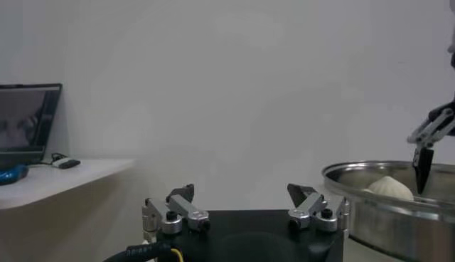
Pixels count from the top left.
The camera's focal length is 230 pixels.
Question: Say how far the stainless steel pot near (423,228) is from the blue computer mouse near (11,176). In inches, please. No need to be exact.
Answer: 26

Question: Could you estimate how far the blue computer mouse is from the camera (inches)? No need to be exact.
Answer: 17

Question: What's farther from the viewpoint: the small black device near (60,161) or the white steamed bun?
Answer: small black device

